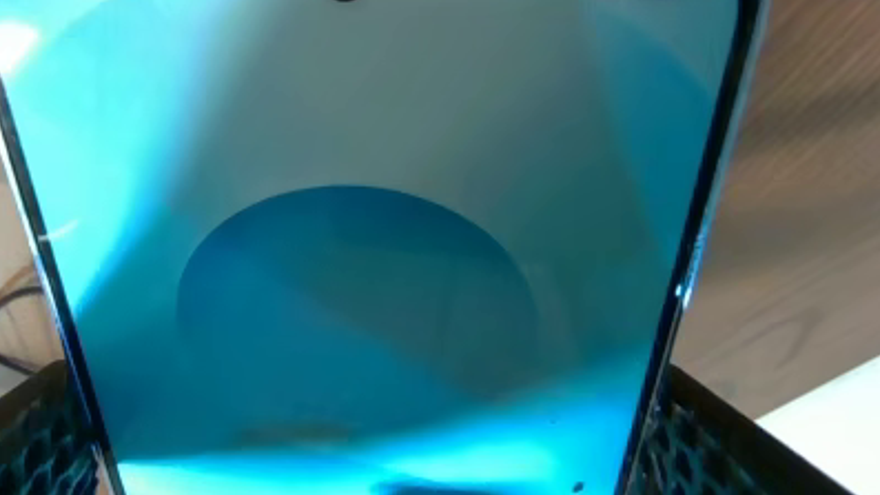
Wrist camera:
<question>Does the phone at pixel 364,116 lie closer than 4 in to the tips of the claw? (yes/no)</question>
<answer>yes</answer>
